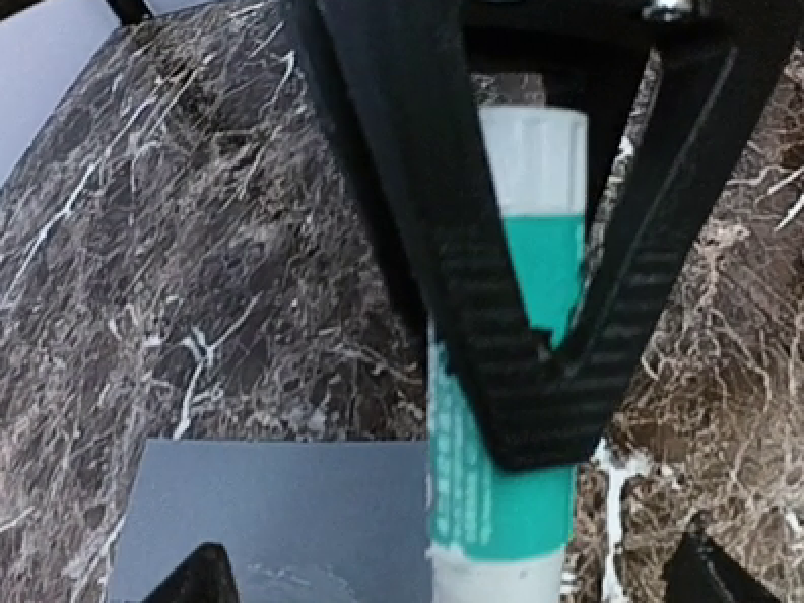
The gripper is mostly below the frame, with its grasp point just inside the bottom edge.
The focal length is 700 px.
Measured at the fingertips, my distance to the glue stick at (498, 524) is 1.1 cm.
